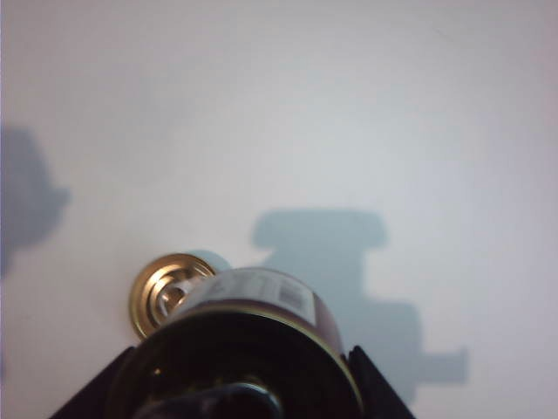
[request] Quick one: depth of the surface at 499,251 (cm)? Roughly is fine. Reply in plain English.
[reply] About 26 cm.
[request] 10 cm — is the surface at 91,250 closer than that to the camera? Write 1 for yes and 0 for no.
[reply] 0
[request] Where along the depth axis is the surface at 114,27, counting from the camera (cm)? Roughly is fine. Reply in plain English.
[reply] It's roughly 32 cm from the lens.
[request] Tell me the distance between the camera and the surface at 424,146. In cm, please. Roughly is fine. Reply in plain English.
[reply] Around 28 cm.
